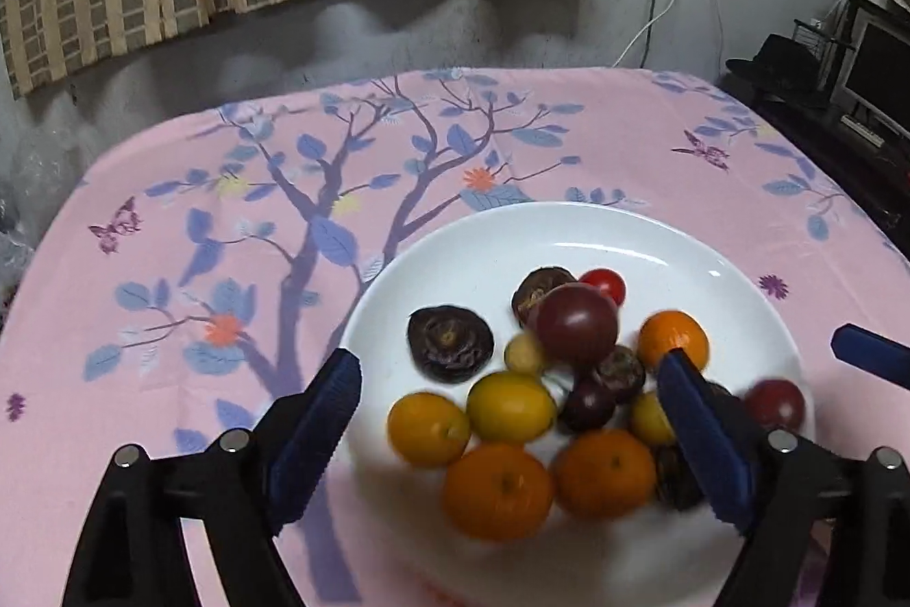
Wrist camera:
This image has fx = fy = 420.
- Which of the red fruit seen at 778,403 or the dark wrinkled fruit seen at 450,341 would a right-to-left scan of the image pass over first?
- the red fruit
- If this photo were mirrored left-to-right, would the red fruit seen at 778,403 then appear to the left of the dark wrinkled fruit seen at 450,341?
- yes
